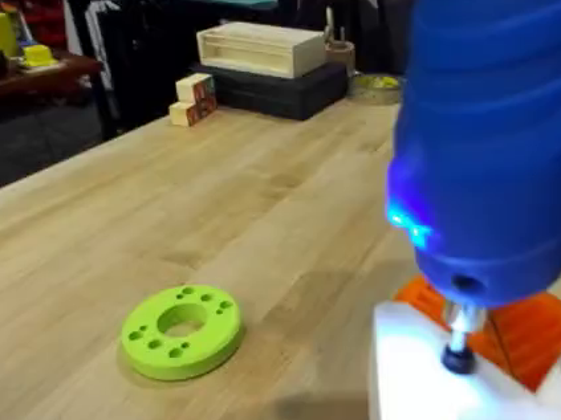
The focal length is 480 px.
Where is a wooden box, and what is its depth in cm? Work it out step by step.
Location: (268, 51)
Edge pixels: (198, 42), (326, 57)
Size in pixels = sqrt((326 - 198)**2 + (57 - 42)**2) = 129 px
Actual size ~ 21.8 cm
Distance = focal length * actual size / size in pixels = 480 * 21.8 / 129 = 81.1 cm
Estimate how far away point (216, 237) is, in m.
0.501
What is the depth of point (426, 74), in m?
0.102
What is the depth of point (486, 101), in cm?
9.6
